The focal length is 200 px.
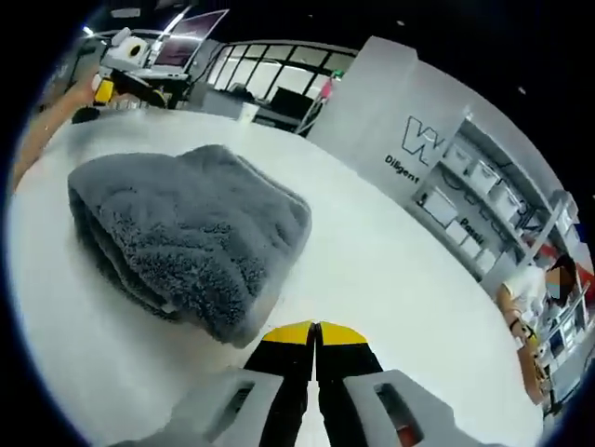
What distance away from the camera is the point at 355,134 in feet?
7.715

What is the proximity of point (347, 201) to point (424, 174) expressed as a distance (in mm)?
2208

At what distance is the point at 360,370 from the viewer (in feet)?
0.204

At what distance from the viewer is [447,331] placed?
0.242 m

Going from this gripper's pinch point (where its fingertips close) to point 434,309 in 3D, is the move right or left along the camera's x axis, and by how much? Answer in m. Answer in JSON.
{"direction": "right", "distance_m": 0.216}

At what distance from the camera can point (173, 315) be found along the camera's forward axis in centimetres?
10.2

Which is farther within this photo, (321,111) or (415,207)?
(321,111)

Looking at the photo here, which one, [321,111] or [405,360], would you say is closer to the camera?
[405,360]

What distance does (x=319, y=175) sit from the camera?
0.541 metres

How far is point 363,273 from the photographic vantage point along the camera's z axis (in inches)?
10.28

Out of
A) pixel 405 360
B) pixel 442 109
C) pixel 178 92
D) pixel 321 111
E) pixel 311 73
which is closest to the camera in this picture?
pixel 405 360

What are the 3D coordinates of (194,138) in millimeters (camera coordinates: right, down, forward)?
(-253, -210, 354)

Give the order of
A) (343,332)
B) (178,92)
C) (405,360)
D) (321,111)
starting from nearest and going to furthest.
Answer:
(343,332) < (405,360) < (178,92) < (321,111)

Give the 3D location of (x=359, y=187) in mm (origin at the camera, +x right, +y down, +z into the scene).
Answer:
(188, -159, 683)

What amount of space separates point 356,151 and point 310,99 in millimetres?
1257

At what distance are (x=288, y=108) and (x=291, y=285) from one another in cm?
348.5

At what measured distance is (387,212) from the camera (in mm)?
612

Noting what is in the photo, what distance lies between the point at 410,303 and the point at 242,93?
2917mm

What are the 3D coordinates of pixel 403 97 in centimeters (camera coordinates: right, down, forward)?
(126.1, -175.3, 190.2)

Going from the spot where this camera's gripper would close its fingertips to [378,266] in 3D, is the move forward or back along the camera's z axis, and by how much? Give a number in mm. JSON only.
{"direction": "forward", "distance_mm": 170}

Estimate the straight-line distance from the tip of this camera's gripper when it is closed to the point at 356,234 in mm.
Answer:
240

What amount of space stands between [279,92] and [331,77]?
1.322 m

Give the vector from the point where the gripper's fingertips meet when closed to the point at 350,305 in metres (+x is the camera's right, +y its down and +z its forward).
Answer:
(0.035, 0.024, 0.070)

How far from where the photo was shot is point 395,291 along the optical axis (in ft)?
0.867

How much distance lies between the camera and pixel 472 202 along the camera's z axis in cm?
178.1

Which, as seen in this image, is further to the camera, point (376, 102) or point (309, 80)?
point (309, 80)

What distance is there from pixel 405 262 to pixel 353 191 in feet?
0.981
